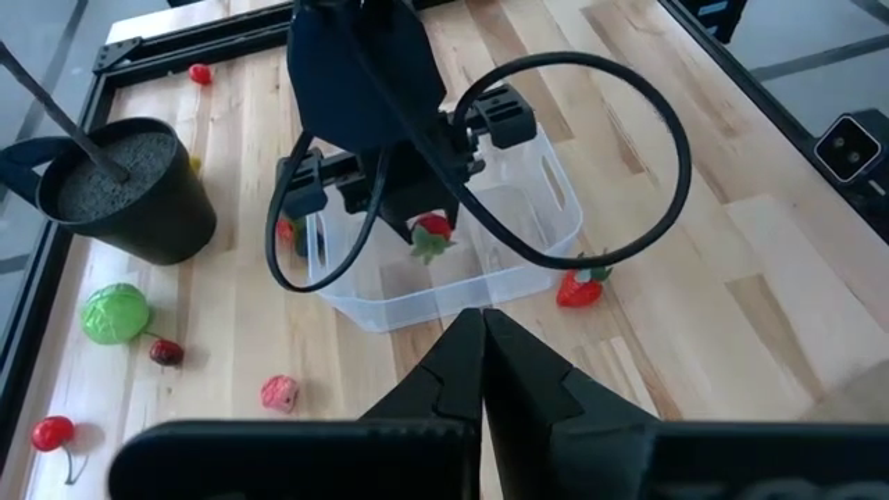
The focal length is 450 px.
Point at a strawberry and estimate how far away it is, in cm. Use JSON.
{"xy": [578, 293], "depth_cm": 34.4}
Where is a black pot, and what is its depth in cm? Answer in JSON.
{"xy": [161, 228], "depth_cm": 38.5}
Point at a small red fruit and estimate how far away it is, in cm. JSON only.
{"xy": [164, 353], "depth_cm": 36.2}
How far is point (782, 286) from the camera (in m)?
0.34
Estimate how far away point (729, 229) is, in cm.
37.3
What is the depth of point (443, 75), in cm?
52.9
